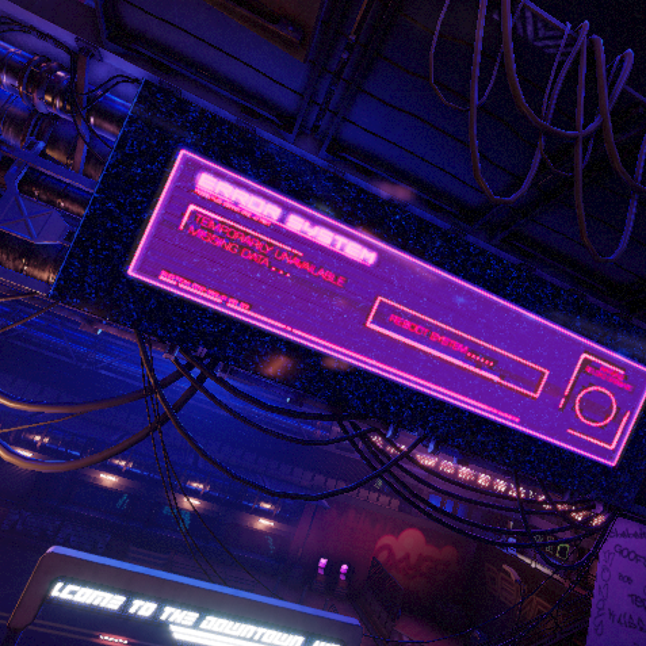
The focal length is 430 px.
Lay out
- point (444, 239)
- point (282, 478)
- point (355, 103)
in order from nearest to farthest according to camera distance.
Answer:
point (355, 103) < point (444, 239) < point (282, 478)

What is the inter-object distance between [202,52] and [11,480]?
2950cm

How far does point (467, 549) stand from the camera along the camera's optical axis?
33542mm

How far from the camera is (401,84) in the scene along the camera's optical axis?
266 inches

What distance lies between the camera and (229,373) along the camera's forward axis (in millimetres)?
9202

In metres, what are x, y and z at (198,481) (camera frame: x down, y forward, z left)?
(10.19, 30.04, 7.95)

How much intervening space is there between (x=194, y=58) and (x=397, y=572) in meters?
34.0

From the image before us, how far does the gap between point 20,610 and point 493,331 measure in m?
9.40

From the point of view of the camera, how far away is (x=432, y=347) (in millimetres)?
9440

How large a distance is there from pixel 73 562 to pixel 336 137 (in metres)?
8.43

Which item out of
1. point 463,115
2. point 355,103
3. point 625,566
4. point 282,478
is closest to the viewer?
point 463,115

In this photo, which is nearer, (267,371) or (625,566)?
(267,371)

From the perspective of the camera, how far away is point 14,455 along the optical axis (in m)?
8.87

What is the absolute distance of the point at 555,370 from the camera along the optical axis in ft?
32.6

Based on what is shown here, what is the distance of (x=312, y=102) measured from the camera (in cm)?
790

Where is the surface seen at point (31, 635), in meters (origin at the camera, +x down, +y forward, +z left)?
(11.28, 17.79, 10.47)

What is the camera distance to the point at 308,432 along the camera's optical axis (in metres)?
30.5

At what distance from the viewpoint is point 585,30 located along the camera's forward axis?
4.80 meters

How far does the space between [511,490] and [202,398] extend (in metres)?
24.9

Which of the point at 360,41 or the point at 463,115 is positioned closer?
the point at 360,41

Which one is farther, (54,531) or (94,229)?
(54,531)

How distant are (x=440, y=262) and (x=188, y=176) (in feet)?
17.5

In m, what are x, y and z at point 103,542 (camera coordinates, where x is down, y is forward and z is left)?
(11.75, 25.72, 11.72)
